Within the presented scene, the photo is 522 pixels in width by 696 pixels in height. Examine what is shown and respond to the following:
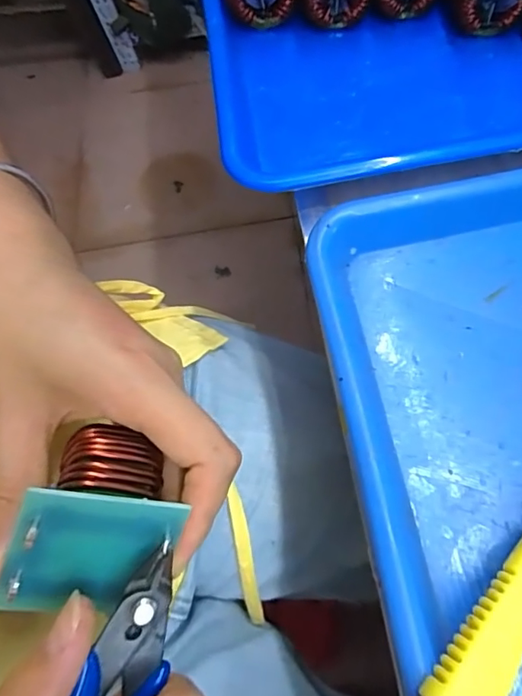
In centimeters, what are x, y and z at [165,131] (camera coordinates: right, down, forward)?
(-25.3, -58.4, 129.9)

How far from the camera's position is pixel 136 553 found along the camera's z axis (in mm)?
172

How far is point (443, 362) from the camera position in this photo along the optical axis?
23.6 centimetres

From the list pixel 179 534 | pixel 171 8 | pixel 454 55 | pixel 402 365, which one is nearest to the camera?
pixel 179 534

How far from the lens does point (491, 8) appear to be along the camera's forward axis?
0.286 m

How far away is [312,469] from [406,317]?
14.9 centimetres

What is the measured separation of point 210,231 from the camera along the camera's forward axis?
1.183m

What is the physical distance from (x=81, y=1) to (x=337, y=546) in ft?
4.809

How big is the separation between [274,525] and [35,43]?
1.660 meters

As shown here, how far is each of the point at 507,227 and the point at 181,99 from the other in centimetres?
125.8

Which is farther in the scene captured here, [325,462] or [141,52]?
[141,52]

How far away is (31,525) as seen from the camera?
159 mm

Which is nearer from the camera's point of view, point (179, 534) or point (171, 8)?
point (179, 534)

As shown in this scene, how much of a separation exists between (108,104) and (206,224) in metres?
0.554

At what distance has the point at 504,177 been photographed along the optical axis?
0.764 feet

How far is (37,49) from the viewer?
1480 mm

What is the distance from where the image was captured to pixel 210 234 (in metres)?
1.182

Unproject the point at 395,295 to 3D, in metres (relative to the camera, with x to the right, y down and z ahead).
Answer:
(0.070, -0.028, 0.250)

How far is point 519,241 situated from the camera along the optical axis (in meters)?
0.250

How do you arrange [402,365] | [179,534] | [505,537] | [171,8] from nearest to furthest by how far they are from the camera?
[179,534] → [505,537] → [402,365] → [171,8]

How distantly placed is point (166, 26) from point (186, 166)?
44.4 centimetres

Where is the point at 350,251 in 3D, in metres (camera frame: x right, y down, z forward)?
(0.048, -0.052, 0.255)

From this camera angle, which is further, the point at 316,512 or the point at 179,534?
the point at 316,512
